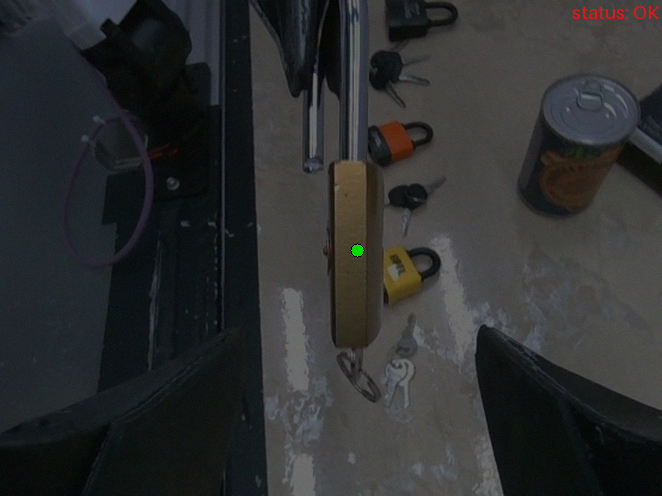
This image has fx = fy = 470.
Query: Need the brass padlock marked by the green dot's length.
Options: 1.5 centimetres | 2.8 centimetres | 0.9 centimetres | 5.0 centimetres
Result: 5.0 centimetres
